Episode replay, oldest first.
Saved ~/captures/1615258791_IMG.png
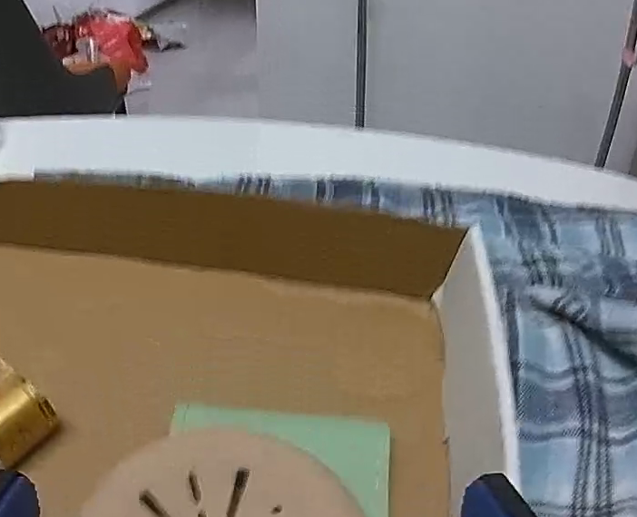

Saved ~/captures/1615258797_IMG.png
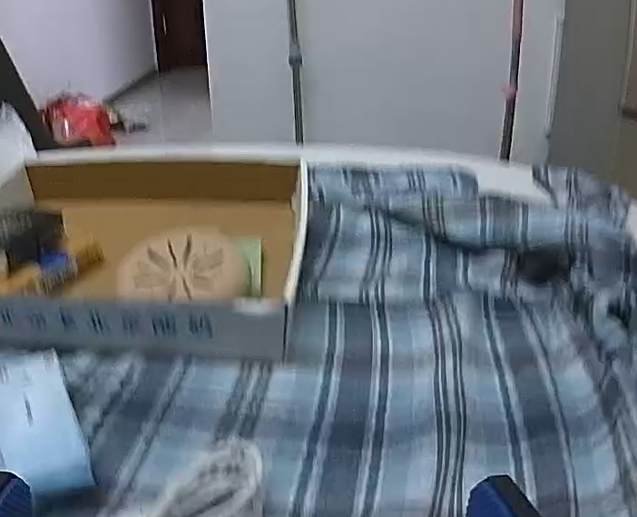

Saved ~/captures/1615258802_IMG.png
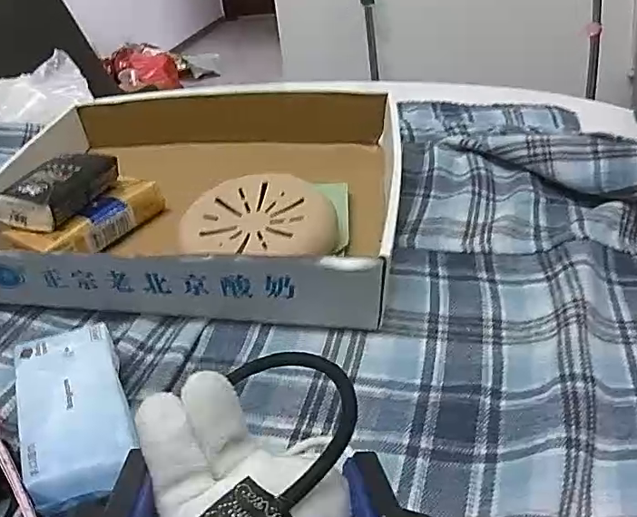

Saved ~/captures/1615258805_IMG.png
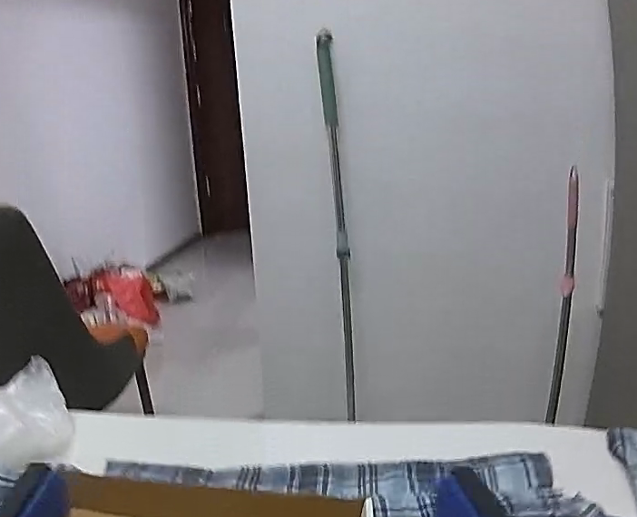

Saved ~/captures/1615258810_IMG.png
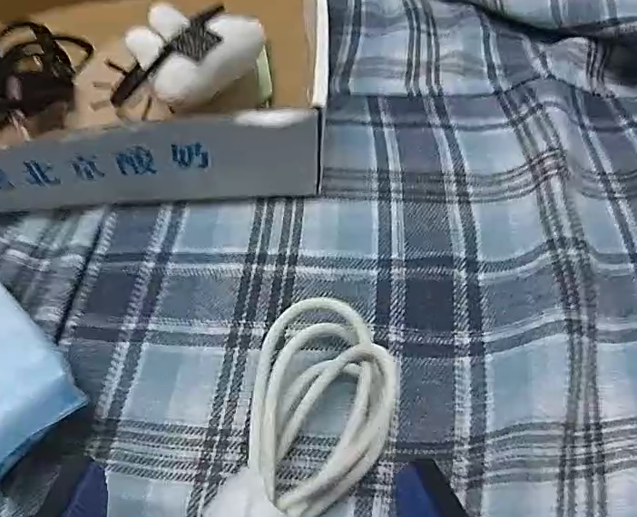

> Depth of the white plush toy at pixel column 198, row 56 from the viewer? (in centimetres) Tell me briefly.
17 cm or so.
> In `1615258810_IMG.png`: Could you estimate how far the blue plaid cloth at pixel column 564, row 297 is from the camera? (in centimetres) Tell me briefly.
Approximately 16 cm.
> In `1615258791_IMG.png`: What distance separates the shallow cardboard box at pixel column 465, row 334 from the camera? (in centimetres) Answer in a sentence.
The camera is 19 cm from the shallow cardboard box at pixel column 465, row 334.
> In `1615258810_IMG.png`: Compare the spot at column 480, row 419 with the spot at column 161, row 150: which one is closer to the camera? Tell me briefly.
Closer: the spot at column 480, row 419
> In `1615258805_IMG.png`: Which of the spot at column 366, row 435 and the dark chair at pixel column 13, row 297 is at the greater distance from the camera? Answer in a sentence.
The dark chair at pixel column 13, row 297 is the farther one.
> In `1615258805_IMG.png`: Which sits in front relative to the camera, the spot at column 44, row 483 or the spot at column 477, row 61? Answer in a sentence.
The spot at column 44, row 483 is nearer.
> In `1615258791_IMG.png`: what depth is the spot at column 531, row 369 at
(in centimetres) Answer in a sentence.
Its depth is about 21 cm.
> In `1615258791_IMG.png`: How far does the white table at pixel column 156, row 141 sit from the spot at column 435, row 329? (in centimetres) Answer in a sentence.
I'd say 22 cm.
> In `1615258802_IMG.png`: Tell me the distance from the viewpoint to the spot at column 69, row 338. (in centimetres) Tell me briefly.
21 cm, roughly.
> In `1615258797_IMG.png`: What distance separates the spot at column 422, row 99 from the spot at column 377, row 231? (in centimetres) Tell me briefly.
Estimated: 114 cm.
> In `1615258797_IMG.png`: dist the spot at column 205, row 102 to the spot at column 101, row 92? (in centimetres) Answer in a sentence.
It comes to 69 cm.
